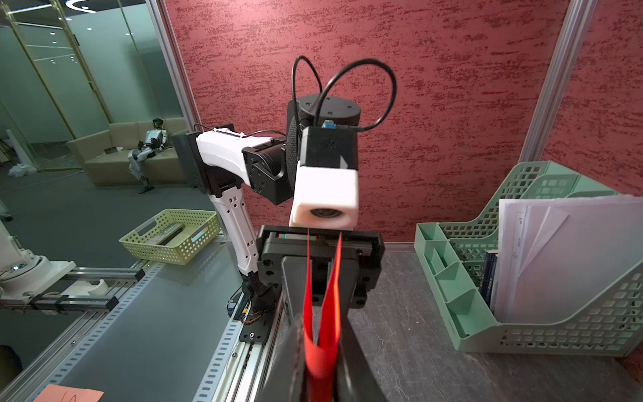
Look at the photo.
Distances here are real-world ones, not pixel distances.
The segment joining the spot at pixel (416,277) and the spot at pixel (259,244) has a length of 62.4 centimeters.
The nearer to the camera, of the spot at pixel (299,363) and the spot at pixel (503,101), is the spot at pixel (299,363).
The spot at pixel (438,271) is at a depth of 64.2 centimeters.
